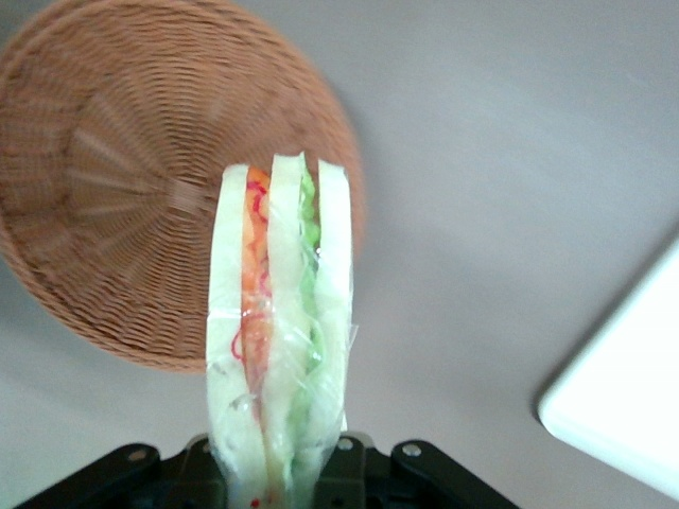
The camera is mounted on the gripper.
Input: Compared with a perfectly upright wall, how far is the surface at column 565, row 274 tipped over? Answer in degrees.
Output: 90°
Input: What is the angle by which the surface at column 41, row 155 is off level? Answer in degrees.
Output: 52°
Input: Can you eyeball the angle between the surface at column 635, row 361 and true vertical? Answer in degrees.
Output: 90°
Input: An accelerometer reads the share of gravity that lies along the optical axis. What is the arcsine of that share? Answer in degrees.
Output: 73°
